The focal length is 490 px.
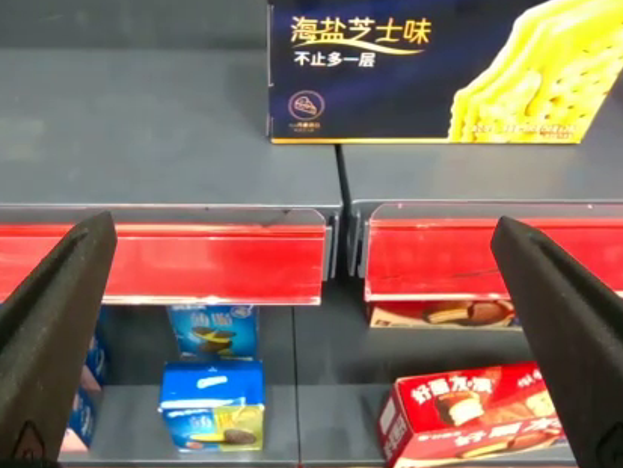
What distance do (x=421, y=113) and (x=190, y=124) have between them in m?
0.12

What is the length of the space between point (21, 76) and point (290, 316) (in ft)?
1.49

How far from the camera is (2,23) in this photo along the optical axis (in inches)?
12.85

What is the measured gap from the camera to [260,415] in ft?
1.57

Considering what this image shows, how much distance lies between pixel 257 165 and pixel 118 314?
471 mm

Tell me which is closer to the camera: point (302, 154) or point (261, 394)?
point (302, 154)

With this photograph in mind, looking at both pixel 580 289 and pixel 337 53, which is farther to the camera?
pixel 337 53

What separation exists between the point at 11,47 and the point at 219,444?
426 millimetres

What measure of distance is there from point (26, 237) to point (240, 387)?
29.6 centimetres

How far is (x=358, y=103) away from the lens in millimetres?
240

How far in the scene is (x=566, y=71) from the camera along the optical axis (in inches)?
9.20

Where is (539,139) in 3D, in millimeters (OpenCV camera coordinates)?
(116, -48, 262)

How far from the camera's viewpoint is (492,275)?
0.24 m

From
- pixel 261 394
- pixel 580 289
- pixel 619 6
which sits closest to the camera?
pixel 580 289

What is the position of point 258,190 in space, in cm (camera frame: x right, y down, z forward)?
(-2.5, -2.0, 23.3)

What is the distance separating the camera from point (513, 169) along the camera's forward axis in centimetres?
25.1

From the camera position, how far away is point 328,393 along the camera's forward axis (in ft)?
1.98

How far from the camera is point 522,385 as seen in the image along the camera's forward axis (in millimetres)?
509

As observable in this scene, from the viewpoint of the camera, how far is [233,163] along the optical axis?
9.67 inches

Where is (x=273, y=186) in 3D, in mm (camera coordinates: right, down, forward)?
(-19, -23, 237)

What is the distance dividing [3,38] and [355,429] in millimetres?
515

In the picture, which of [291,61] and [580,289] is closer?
[580,289]

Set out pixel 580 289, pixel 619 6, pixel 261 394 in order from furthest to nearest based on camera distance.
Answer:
pixel 261 394, pixel 619 6, pixel 580 289
